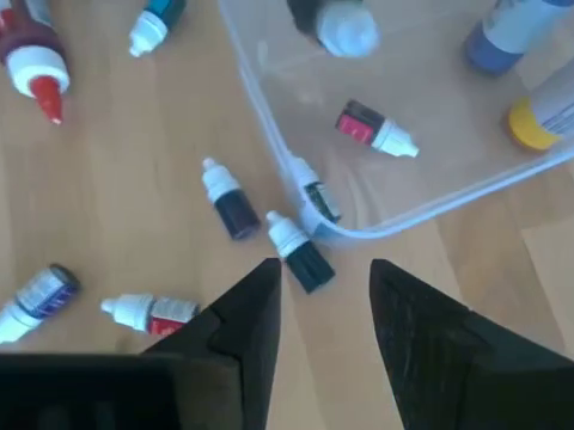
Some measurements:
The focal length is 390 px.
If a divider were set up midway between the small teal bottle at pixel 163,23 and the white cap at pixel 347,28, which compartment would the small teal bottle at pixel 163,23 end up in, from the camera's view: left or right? left
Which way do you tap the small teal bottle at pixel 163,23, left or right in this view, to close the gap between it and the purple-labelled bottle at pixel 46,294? left
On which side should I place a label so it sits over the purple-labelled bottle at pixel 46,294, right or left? left
